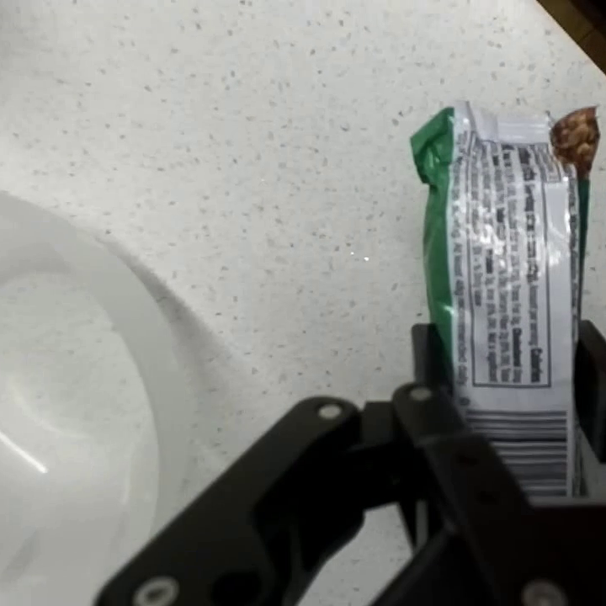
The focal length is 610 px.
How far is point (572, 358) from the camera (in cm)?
15.5
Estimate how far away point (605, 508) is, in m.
0.093
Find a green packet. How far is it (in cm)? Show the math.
Location: (504, 165)
Endpoints: (428, 299), (579, 306)
Size in pixels = sqrt((579 - 428)^2 + (306 - 299)^2) = 151 px
Actual size: about 3.8 cm
Depth = focal length * actual size / size in pixels = 610 * 3.8 / 151 = 15.4 cm
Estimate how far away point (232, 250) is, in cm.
30.0
